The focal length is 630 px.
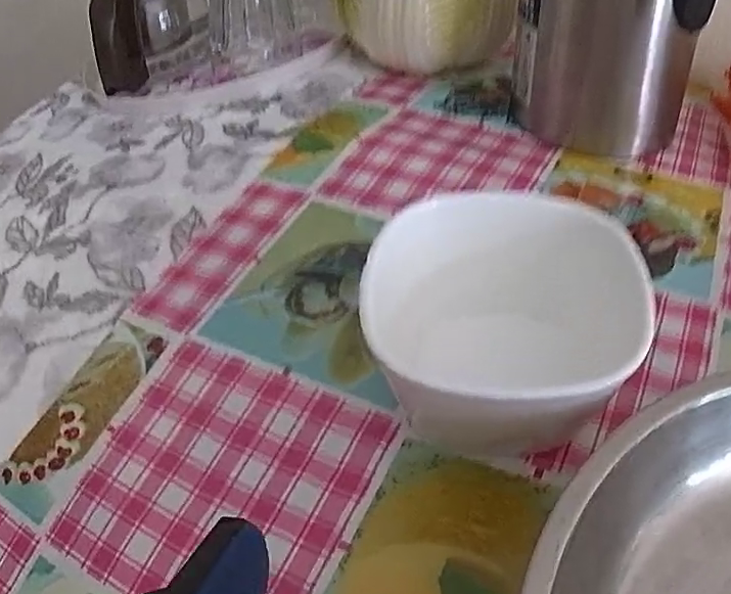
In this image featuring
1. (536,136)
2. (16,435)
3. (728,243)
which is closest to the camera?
(16,435)

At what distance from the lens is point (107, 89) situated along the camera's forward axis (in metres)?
0.487

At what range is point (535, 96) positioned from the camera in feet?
1.301

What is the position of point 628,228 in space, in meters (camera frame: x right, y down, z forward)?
(0.148, -0.041, 0.335)

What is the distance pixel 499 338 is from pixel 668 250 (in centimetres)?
12.0

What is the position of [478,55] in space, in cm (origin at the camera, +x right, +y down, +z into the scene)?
(8.2, -19.3, 46.9)

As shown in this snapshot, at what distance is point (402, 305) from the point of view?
0.264m

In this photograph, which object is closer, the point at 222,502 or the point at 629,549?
the point at 629,549

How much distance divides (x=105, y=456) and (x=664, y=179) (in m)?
0.363

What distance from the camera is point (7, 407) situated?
289 millimetres

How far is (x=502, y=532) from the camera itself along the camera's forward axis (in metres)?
0.220

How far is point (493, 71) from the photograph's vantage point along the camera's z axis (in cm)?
49.5

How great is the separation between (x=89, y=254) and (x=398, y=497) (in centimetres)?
25.1

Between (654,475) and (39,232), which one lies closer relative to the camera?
(654,475)

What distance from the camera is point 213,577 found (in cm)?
8.9

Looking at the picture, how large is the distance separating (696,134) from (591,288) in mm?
252

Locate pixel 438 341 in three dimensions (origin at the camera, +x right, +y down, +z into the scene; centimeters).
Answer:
(3.3, 2.1, 28.7)

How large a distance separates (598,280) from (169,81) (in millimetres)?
420

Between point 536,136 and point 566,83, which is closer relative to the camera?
point 566,83

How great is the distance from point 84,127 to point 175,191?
0.567 feet

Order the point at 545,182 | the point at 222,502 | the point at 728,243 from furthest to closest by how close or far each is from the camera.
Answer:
1. the point at 545,182
2. the point at 728,243
3. the point at 222,502

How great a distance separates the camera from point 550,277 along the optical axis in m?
0.270

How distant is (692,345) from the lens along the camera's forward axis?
272mm
